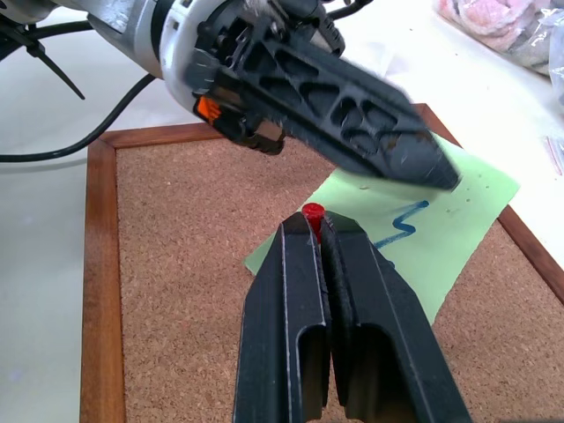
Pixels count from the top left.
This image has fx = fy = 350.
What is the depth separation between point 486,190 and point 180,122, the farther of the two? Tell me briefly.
Around 16.8 centimetres deeper.
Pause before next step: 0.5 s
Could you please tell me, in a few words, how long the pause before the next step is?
0.5 seconds
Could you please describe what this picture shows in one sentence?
A dark gripper holds a small red pushpin over a wood-framed corkboard with a green sheet of paper on it, while another robotic gripper reaches in from above.
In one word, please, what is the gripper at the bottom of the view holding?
Pushpin
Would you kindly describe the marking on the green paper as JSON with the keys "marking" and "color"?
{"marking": "squiggly line", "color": "blue"}
